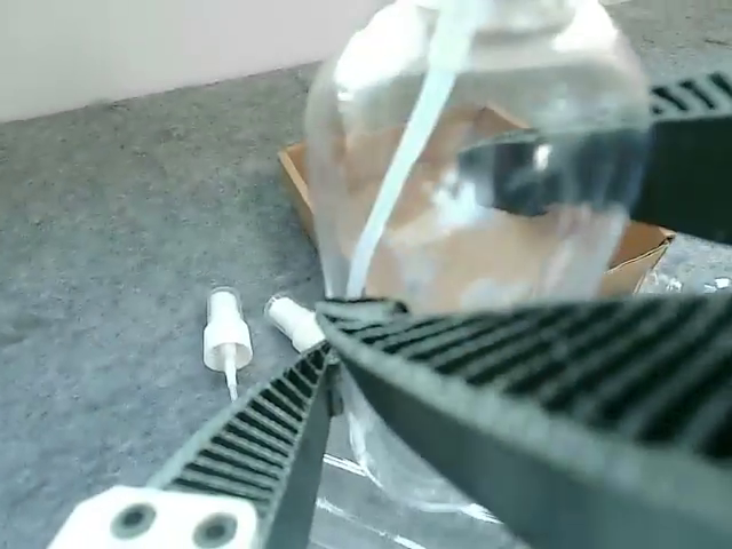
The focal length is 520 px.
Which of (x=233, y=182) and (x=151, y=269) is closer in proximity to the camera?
(x=151, y=269)

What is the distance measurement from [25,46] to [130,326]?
30.4 centimetres

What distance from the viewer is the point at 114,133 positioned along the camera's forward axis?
438mm

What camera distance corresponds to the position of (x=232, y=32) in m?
0.50

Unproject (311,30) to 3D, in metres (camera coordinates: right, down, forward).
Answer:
(-0.054, -0.243, 0.522)

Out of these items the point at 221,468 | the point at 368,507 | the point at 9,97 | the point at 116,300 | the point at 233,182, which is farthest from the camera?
the point at 9,97

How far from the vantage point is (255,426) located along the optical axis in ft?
0.32

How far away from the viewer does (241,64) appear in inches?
20.45

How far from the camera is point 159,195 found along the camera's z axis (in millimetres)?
384

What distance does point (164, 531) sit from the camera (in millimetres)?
71

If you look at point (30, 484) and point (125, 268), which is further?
point (125, 268)

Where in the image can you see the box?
(301, 183)

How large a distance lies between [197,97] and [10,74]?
0.16m

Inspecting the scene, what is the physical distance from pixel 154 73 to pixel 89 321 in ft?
0.95

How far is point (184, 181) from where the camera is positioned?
0.39 meters

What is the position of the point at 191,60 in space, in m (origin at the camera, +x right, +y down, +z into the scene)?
(-0.168, -0.204, 0.500)

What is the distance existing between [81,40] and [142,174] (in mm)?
157

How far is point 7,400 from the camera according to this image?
0.902ft
